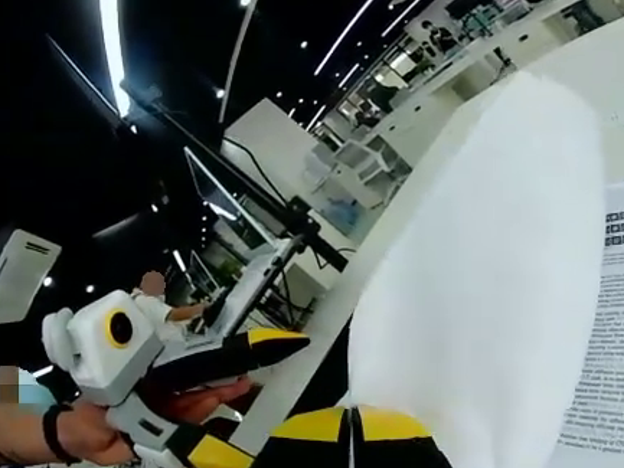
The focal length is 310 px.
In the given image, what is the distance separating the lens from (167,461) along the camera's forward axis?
0.408 ft

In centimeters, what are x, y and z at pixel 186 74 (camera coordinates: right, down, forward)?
(-152.2, -194.7, 306.7)

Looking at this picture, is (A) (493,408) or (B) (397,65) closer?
(A) (493,408)

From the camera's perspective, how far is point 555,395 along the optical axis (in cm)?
10.8

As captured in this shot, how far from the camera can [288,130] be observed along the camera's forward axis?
4.640m

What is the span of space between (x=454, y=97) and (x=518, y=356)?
9.333 ft

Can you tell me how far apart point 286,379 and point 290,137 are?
4.514 m

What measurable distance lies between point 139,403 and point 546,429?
252mm

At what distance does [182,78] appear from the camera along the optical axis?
307.6 cm

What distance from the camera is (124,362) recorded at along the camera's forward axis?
16.9cm

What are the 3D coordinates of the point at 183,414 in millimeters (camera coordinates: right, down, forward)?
(-114, 146, 208)

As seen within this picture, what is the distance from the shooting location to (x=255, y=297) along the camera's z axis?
494 mm

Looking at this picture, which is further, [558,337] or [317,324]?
[317,324]

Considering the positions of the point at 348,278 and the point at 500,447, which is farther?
the point at 348,278

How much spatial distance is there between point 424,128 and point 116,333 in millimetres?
2656

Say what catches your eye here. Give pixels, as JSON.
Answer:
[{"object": "sheet", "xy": [492, 257]}]

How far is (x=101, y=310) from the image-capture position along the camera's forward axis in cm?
16.9

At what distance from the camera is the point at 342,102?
16.588 feet
